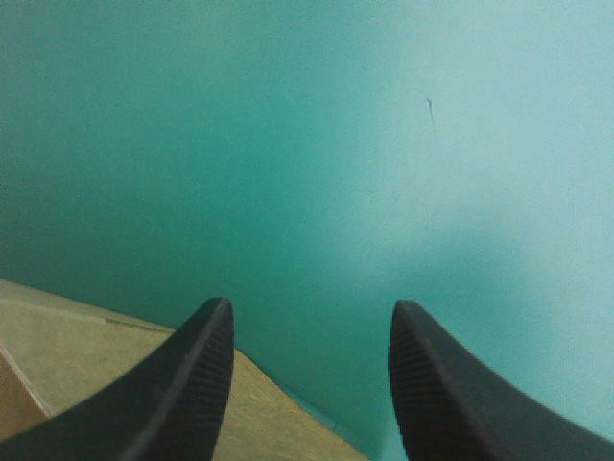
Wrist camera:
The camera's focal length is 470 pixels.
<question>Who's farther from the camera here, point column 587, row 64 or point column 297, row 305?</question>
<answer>Point column 297, row 305.</answer>
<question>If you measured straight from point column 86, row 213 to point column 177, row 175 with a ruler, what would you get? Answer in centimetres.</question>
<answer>7.7 centimetres.</answer>
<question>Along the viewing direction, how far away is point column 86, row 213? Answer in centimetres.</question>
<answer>33.5 centimetres.</answer>
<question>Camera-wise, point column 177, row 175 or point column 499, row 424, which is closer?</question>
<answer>Point column 499, row 424.</answer>
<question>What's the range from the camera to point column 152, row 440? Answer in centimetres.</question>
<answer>6.3 centimetres.</answer>
